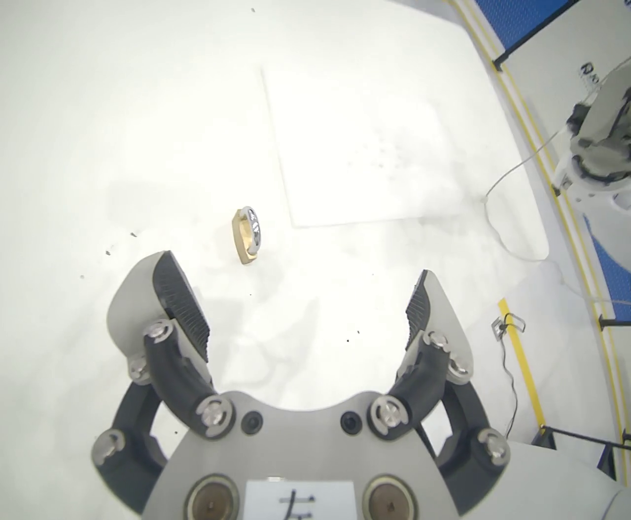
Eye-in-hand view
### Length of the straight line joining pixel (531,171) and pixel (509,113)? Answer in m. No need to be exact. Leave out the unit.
0.61

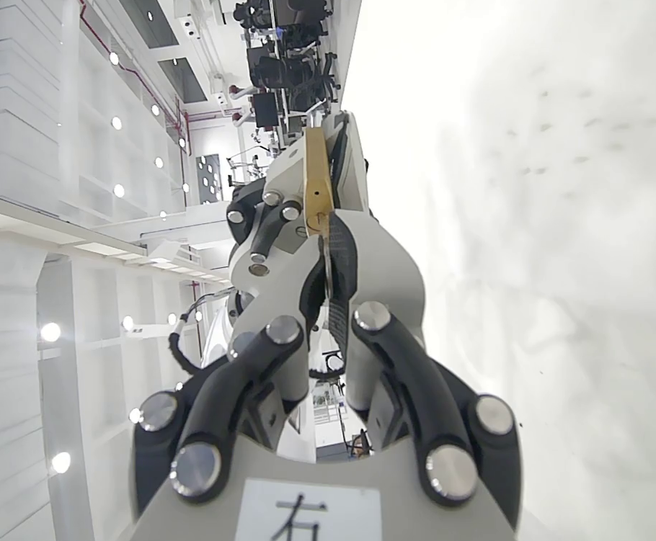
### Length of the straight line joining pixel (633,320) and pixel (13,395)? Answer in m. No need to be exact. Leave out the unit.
3.97

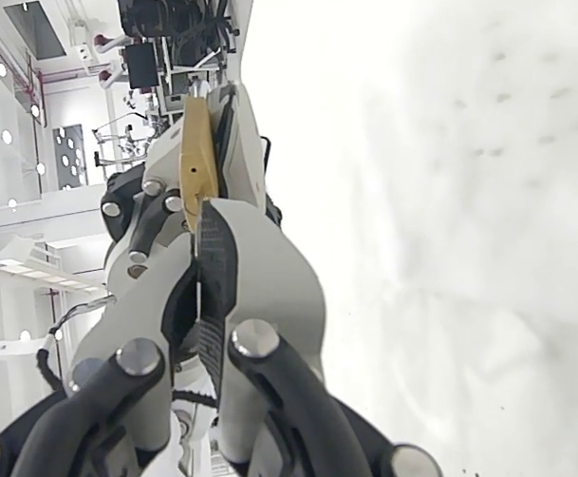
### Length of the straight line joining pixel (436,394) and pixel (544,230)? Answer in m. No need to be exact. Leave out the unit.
0.17

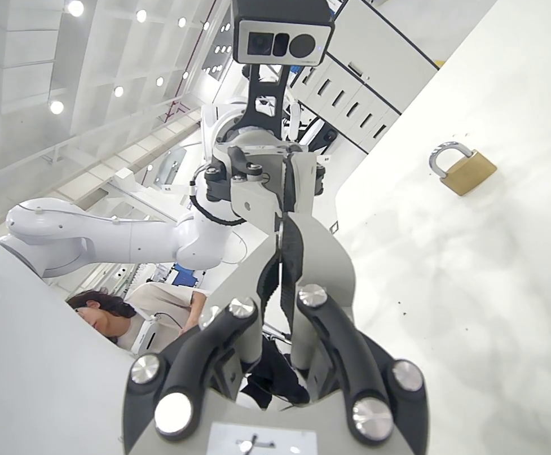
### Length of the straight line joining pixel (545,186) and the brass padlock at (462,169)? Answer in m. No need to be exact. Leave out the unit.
0.07

